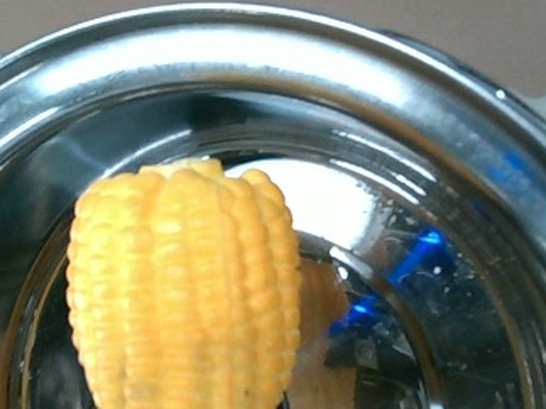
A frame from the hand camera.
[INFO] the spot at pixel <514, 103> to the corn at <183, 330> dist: 8.5 cm
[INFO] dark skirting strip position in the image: not visible
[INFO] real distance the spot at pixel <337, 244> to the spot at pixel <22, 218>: 10.6 cm
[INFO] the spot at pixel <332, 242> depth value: 23.3 cm
